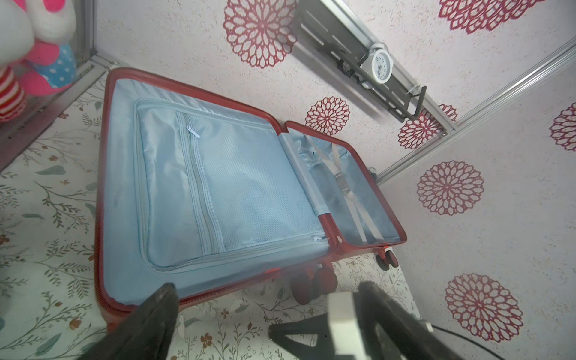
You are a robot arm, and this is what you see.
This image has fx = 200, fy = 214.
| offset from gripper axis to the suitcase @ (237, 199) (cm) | left 7; down 11 |
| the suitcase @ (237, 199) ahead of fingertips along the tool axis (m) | 0.25 |
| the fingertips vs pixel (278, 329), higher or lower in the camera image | higher |
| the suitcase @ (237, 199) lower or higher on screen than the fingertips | higher |
